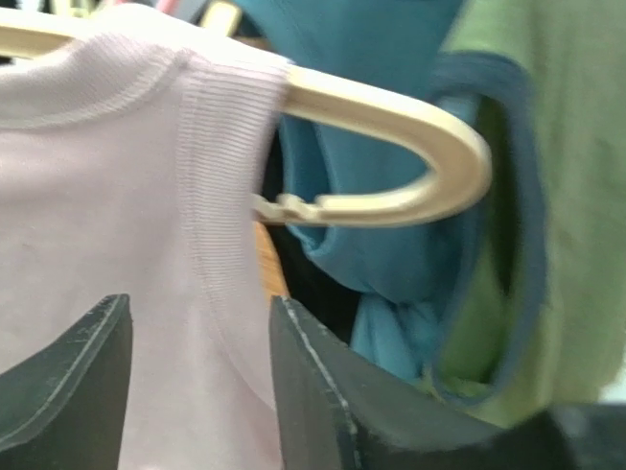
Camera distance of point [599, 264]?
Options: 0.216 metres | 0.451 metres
0.451 metres
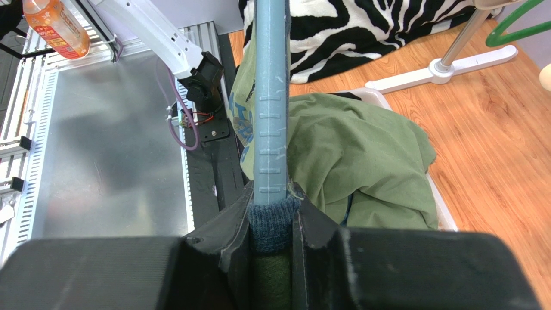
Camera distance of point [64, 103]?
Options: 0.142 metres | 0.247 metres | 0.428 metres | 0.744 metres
0.744 metres
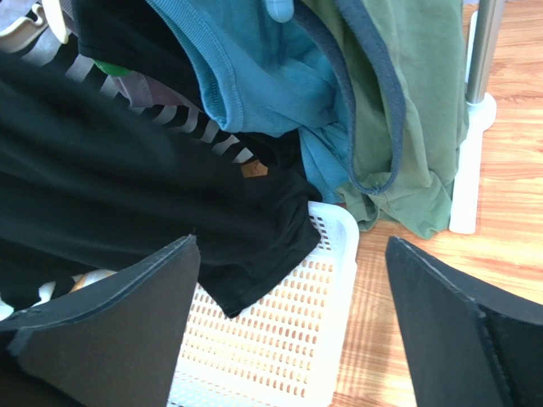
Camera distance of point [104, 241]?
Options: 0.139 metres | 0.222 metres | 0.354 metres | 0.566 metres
0.354 metres
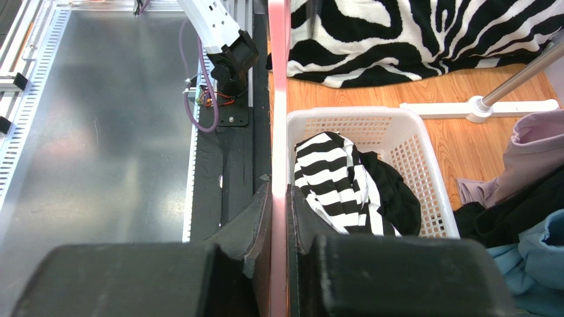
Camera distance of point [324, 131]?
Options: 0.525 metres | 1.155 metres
0.525 metres
